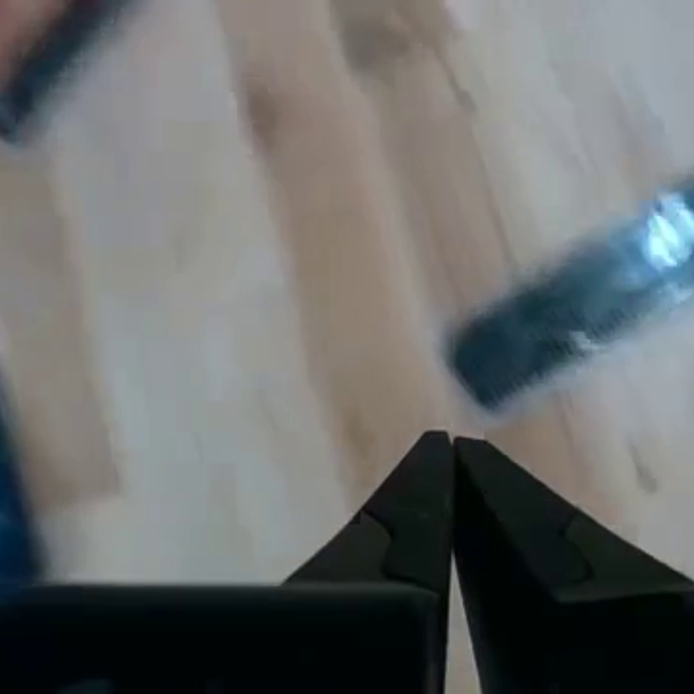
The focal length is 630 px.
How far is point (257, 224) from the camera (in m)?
0.235
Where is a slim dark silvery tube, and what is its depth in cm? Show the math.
Position in the image: (654, 261)
Edges: (623, 222), (676, 307)
Size in pixels = √((676 − 623)² + (307 − 222)²) = 100 px
Real size ≈ 3.1 cm
Distance from the camera = focal length × real size / size in pixels = 630 × 3.1 / 100 = 19.5 cm
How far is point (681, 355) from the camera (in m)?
0.190
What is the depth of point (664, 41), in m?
0.197
